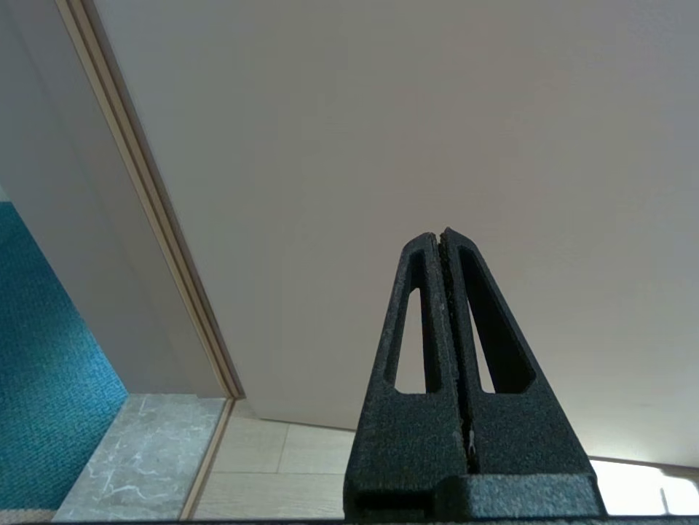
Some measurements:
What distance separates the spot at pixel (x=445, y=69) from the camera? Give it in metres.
Close to 0.51 metres.
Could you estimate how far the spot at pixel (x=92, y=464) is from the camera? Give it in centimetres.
That's 98 centimetres.
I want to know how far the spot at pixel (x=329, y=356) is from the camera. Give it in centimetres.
84 centimetres.
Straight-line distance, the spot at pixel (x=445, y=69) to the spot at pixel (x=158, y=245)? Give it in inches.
roughly 21 inches
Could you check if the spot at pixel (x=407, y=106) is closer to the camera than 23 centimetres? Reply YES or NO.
NO
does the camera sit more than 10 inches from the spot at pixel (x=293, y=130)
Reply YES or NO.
YES
